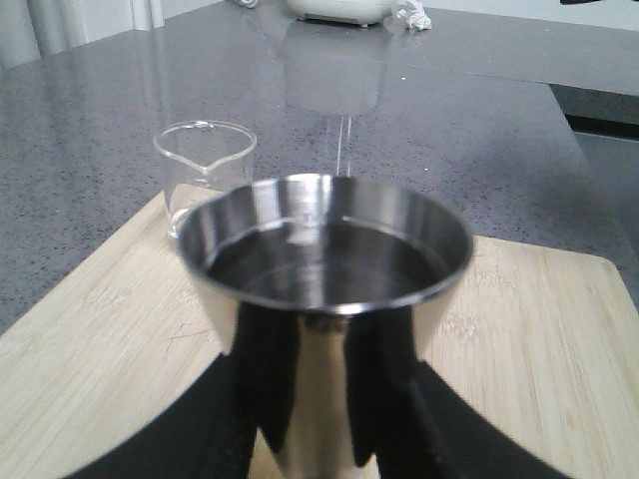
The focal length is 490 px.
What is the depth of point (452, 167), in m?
0.429
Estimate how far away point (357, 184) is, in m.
0.100
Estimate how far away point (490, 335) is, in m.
0.229
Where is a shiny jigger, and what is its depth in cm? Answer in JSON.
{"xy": [324, 276], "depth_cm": 10.1}
